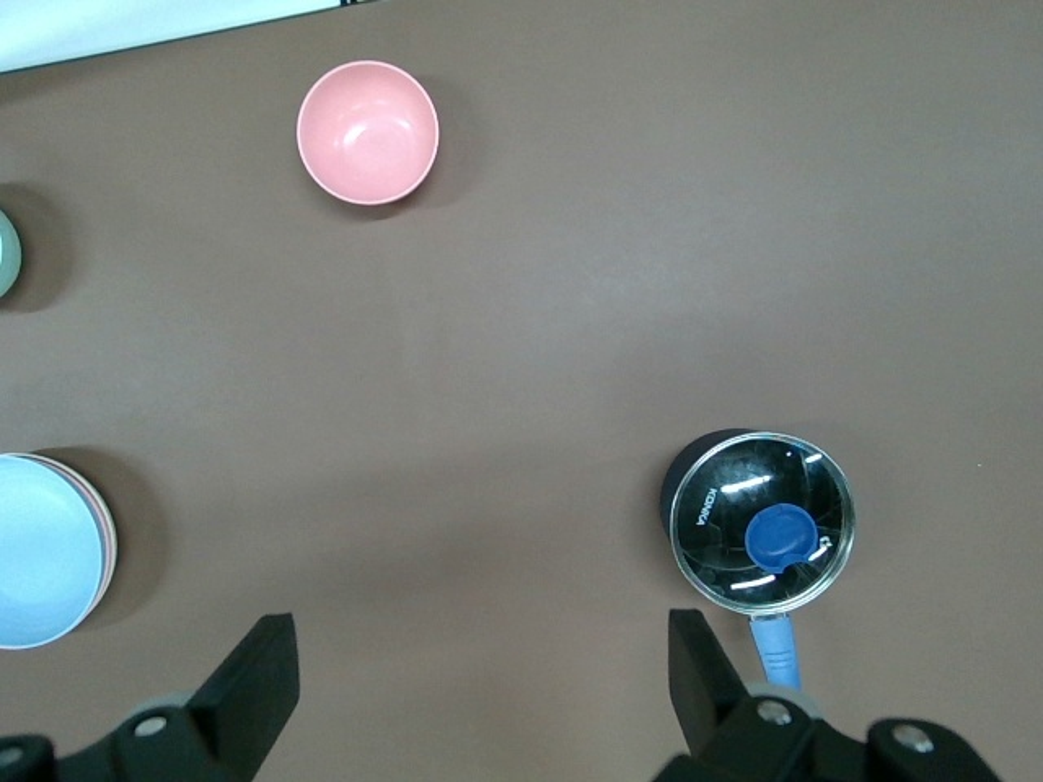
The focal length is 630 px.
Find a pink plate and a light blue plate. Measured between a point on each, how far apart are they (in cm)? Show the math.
Pink plate: pixel (367, 121), depth: about 64.0 cm
Light blue plate: pixel (52, 553), depth: about 65.5 cm
Offset in the image plane: about 55.7 cm
Depth offset = 65.5 - 64.0 = 1.5 cm
Distance = sqrt(offset in the image plane^2 + depth offset^2) = sqrt(55.7^2 + 1.5^2) = 55.7 cm
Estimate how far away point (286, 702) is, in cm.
14.1
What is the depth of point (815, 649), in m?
0.678
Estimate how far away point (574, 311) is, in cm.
66.1
